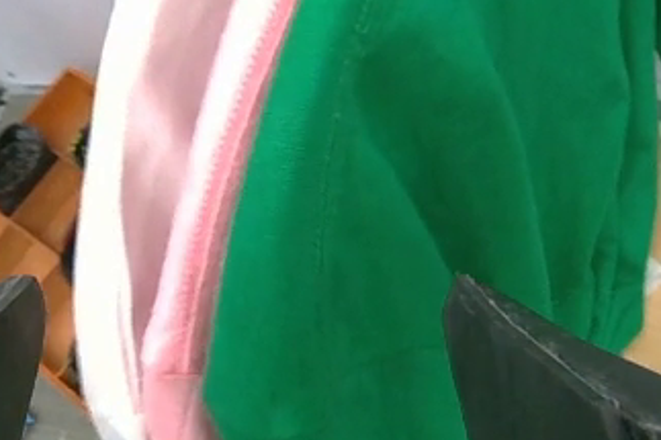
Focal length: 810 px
Input: What's the fingertip-to-target distance if the target is the green t-shirt at 469,213 (cm)?
Output: 11.7 cm
